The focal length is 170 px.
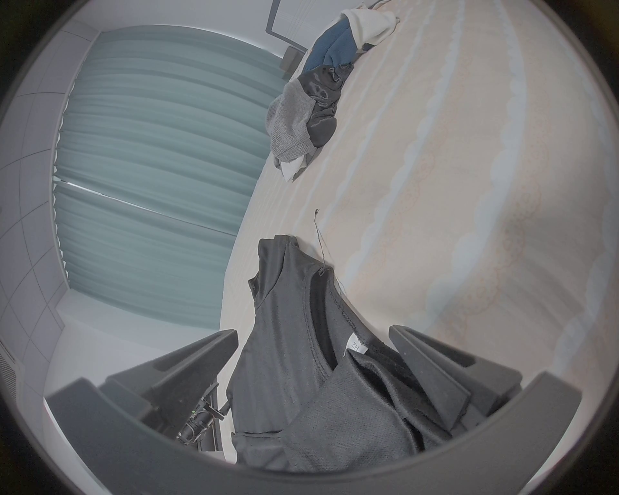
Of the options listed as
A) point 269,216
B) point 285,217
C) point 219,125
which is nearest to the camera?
point 285,217

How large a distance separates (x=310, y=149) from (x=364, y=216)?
19.3 cm

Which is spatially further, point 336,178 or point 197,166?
point 197,166

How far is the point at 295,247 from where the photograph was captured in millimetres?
231

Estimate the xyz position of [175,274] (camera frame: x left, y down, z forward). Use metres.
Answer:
(1.536, 0.308, 1.589)

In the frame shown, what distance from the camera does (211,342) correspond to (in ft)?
0.220

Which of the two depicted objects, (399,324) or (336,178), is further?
(336,178)

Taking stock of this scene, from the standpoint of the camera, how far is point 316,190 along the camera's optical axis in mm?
257

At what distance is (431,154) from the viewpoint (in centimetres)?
10.2

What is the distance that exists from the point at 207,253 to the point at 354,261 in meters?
1.840

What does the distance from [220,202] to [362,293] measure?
159.6 cm

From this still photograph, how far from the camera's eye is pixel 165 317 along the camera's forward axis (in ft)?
5.869

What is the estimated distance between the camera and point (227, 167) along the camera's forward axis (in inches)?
50.02

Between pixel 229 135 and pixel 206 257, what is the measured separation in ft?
3.987

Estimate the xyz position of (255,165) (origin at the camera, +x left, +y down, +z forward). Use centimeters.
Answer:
(46.8, -72.6, 134.4)

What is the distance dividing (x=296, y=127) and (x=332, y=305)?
0.294 metres

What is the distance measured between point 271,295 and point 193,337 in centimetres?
260.1

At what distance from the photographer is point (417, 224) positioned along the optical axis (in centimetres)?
10.6

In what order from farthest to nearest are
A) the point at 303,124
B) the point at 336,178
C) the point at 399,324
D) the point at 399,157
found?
the point at 303,124 > the point at 336,178 > the point at 399,157 > the point at 399,324

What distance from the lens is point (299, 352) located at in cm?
17.9

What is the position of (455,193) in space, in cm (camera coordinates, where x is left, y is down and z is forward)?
(-9.5, -3.5, 8.4)

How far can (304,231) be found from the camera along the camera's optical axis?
0.832 ft

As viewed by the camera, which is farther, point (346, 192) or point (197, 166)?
point (197, 166)
